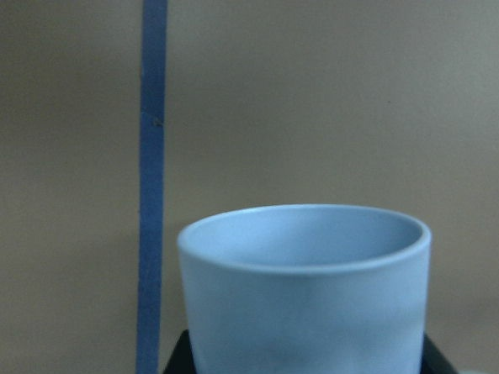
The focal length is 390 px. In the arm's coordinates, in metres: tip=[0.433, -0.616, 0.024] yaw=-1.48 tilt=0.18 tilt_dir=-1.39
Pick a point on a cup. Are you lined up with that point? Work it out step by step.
Cup: pixel (305, 294)
Where the gripper would land: (285, 318)
Offset right in the image ≈ -0.009 m (as if seen from straight overhead; perspective puts the point's pixel right of the landing spot)
Offset up in the image ≈ 0.035 m
Image right, in the arm's axes = (cos(yaw), sin(yaw)) = (cos(-1.48), sin(-1.48)) = (0.091, -0.996)
Image up, in the arm's axes = (-sin(yaw), cos(yaw)) = (0.996, 0.091)
Move = offset right × image right + offset up × image up = -0.009 × (0.091, -0.996) + 0.035 × (0.996, 0.091) = (0.034, 0.012) m
New position = tip + move = (0.433, -0.616) + (0.034, 0.012) = (0.467, -0.604) m
Distance to move = √(0.034² + 0.012²) = 0.036 m
Lined up (within 0.02 m)? 0.036 ≥ 0.02, so no
